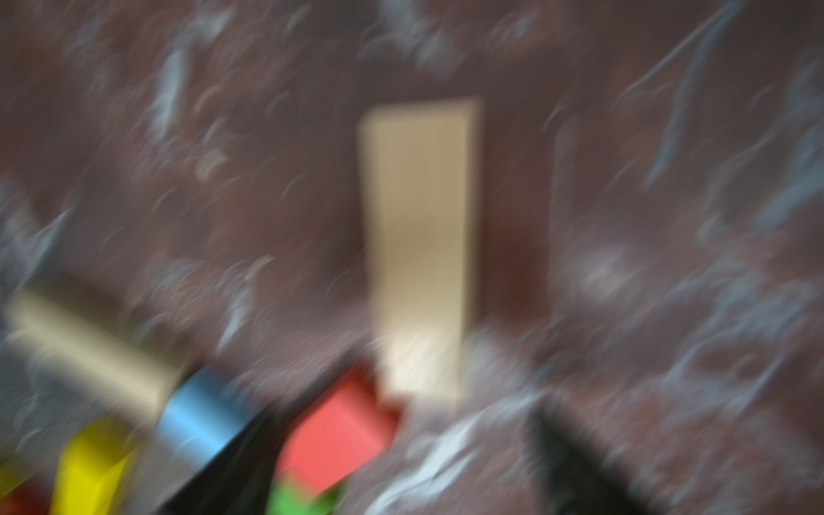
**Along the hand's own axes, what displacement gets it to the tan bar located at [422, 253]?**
0.2 in to the right, 1.9 in up, 0.6 in forward

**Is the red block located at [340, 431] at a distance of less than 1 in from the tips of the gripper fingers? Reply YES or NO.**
NO

